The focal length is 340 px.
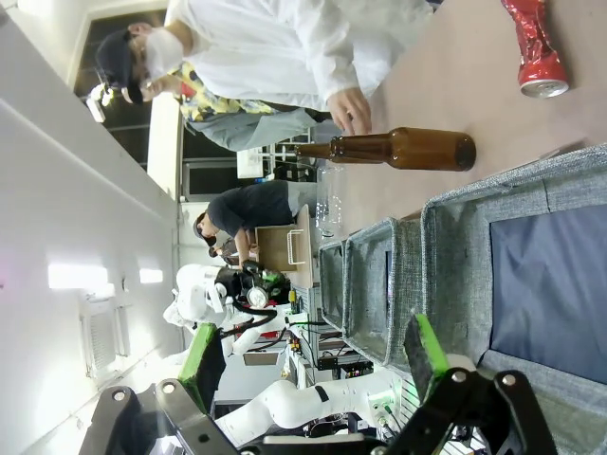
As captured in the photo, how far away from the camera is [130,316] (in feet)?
10.683

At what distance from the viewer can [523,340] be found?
0.317 m

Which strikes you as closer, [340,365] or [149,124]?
[340,365]

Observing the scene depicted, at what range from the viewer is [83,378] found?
6.911 ft

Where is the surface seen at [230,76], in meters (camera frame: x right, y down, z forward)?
(-0.188, -0.406, 0.809)

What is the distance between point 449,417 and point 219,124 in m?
1.544

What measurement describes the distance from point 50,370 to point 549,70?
2.636 metres

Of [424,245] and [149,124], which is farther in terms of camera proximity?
[149,124]

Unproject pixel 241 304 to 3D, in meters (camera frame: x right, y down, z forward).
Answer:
(-0.179, 0.202, 0.958)

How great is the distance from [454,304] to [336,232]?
0.739 meters

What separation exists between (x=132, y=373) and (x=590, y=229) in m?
3.753

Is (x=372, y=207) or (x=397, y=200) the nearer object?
(x=397, y=200)

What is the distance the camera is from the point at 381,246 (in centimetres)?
71.8

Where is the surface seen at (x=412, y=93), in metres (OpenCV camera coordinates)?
(0.197, -0.257, 0.572)

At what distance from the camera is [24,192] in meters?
1.664

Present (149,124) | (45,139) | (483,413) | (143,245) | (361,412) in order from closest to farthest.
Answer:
1. (483,413)
2. (361,412)
3. (45,139)
4. (143,245)
5. (149,124)

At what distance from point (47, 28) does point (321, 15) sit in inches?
172.58

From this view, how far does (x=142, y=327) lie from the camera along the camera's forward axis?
3548mm

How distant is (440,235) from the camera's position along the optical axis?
40.5 centimetres

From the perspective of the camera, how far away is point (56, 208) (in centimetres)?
206.0

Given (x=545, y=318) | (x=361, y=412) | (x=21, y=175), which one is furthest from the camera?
(x=21, y=175)

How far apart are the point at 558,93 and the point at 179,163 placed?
230.40 inches

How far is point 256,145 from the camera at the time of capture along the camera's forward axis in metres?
1.525
